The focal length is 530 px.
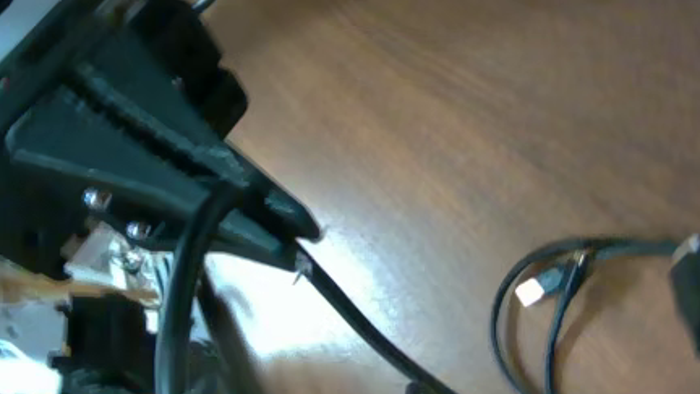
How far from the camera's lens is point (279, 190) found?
0.135 m

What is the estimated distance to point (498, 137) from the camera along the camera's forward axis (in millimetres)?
415

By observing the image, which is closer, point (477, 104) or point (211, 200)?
point (211, 200)

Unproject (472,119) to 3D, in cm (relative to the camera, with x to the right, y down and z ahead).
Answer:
(9.8, -6.3, 43.6)

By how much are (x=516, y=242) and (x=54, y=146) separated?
31.0 cm

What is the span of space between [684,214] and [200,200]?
0.958ft

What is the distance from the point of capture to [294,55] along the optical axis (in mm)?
654

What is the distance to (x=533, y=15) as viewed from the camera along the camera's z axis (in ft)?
1.426

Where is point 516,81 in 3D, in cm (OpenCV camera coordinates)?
(12.9, -9.0, 42.2)

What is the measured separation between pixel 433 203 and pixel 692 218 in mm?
176

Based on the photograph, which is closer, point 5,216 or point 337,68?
point 5,216

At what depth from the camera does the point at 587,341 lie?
1.045ft

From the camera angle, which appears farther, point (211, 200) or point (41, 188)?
point (41, 188)

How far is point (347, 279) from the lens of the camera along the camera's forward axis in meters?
0.462

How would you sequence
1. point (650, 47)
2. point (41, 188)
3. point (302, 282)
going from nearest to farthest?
point (41, 188) → point (650, 47) → point (302, 282)

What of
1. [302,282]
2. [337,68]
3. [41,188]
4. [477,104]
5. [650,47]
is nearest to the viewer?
[41,188]

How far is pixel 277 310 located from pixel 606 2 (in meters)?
0.376

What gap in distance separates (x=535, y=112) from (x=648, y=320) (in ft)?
0.549

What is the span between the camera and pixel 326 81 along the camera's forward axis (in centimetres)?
58.9

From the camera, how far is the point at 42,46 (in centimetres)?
15.0

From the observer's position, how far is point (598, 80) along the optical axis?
37.7cm

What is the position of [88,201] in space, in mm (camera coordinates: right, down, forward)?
(-78, 1, 151)

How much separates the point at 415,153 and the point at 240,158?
33.9 cm
